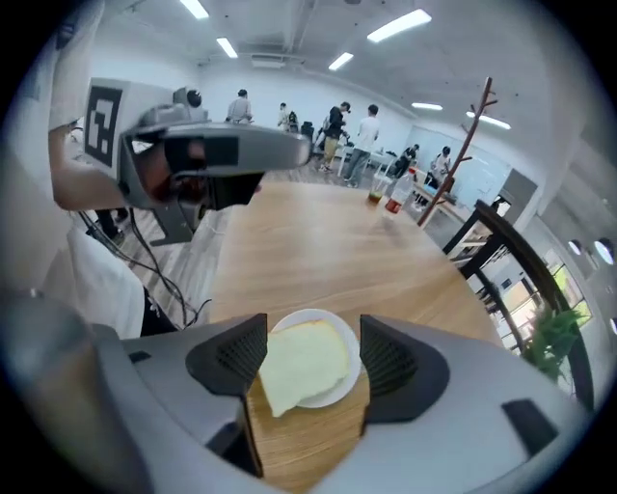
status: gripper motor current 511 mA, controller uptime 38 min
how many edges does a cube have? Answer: a cube has 12 edges.
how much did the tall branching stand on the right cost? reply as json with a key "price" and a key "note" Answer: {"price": null, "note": "can't tell the price from the photo"}
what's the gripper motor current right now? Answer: the gripper motor current is 511 mA.
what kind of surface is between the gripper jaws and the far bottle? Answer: it's a light brown tabletop that looks like wood.
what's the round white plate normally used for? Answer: it's normally used for holding or serving food.
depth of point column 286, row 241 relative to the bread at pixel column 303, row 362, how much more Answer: 19.2 cm
